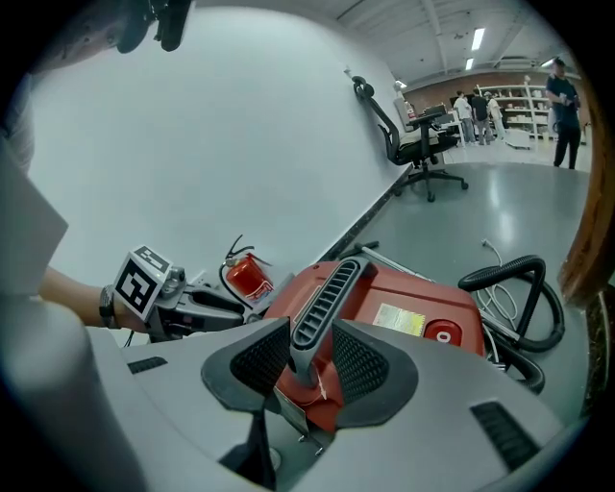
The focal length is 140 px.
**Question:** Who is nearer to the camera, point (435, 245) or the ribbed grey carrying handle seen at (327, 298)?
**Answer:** The closer one is the ribbed grey carrying handle seen at (327, 298).

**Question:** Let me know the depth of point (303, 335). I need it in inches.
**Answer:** About 4.3 in from the camera.

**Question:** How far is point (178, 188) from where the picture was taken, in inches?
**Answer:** That's 16.4 in.

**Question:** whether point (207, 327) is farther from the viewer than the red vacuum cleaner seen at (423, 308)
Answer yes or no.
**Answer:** Yes

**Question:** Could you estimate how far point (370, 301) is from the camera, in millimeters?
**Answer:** Roughly 150 mm.

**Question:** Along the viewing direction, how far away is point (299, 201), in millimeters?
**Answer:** Approximately 732 mm.

